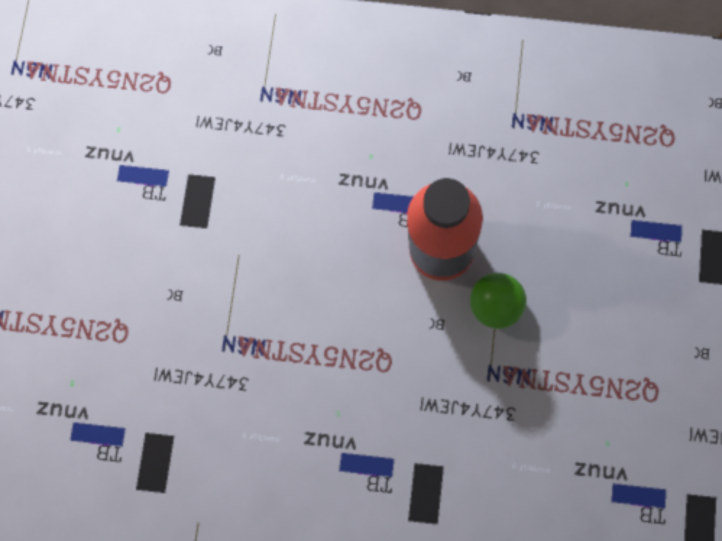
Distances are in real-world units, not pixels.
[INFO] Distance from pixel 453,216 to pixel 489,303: 11 centimeters
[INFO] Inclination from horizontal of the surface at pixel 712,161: 0 degrees
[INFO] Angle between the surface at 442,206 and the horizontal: 0 degrees
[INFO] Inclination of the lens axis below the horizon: 78 degrees
